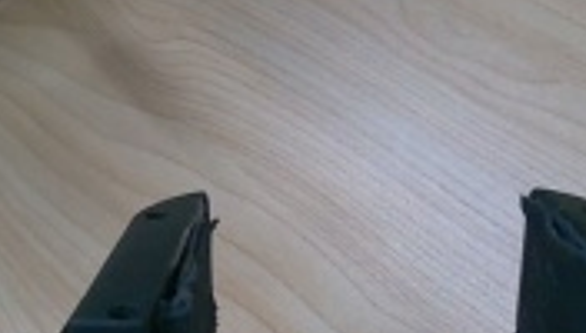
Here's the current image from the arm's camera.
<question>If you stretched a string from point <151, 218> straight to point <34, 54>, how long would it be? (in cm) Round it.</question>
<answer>Roughly 25 centimeters</answer>
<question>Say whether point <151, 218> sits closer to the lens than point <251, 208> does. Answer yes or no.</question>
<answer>Yes</answer>
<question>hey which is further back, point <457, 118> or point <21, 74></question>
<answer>Point <21, 74></answer>
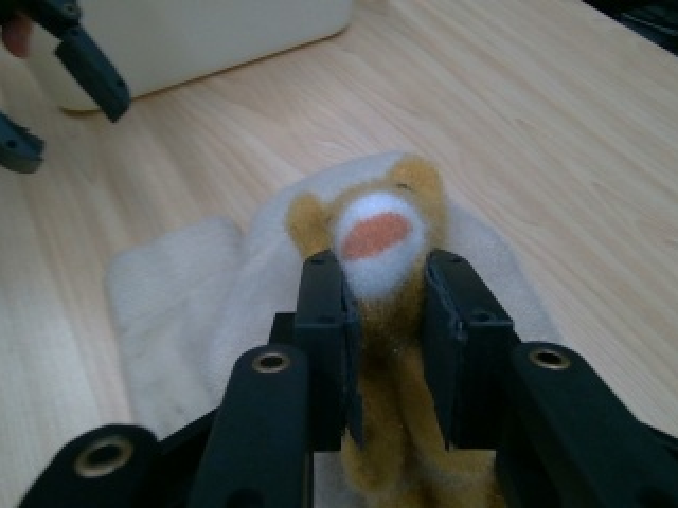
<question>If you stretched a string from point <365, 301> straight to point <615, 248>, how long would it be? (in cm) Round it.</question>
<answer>Roughly 26 centimeters</answer>
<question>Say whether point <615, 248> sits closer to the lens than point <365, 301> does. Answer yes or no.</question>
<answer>No</answer>
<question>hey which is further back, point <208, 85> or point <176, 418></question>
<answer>Point <208, 85></answer>
